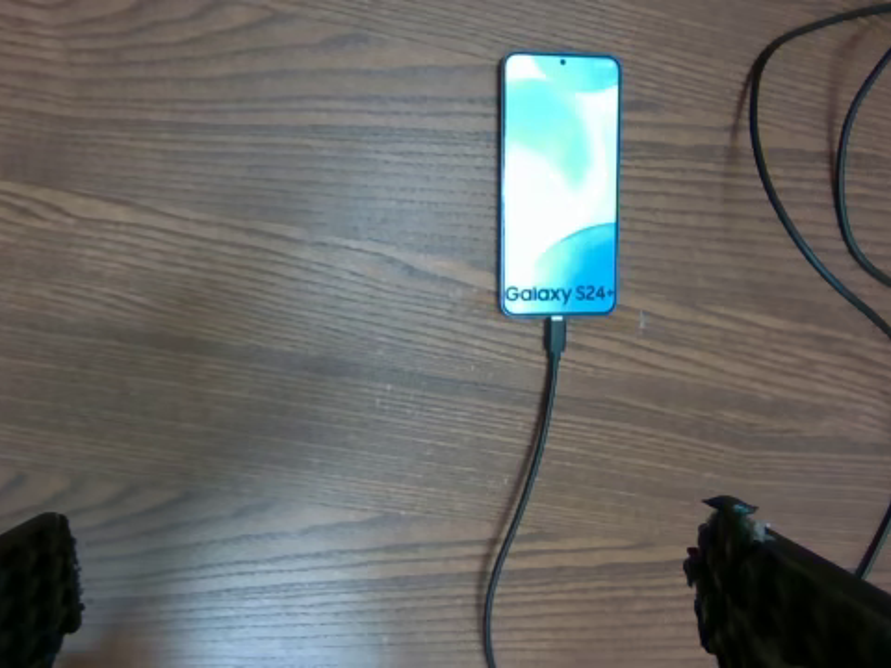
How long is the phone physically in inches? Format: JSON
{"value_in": 6.2}
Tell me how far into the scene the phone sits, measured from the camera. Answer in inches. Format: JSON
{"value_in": 14.2}
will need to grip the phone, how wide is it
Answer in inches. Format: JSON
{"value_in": 2.9}
